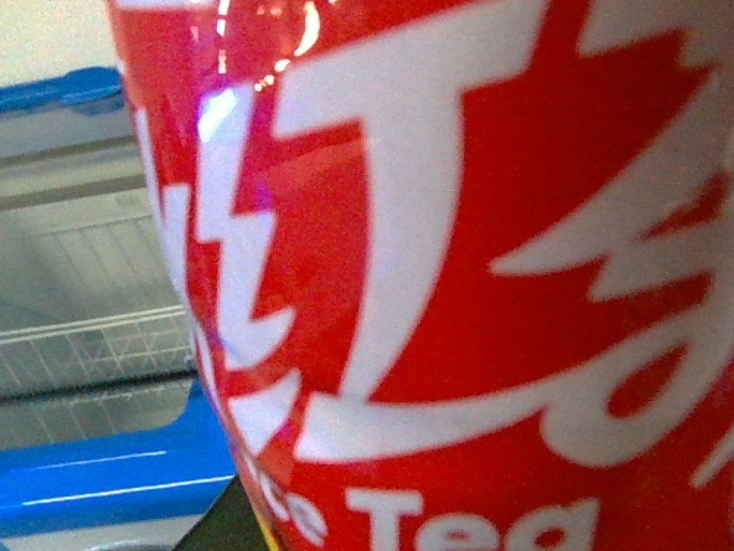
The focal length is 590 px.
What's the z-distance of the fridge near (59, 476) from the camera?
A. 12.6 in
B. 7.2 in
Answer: A. 12.6 in
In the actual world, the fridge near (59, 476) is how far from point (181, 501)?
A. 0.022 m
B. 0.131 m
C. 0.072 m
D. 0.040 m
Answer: C. 0.072 m
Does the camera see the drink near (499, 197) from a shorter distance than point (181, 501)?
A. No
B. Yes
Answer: B. Yes
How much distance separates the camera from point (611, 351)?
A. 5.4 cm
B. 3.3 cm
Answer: A. 5.4 cm
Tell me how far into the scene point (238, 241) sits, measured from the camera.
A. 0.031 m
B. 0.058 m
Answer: B. 0.058 m
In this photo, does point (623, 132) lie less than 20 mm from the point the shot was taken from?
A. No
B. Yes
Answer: A. No
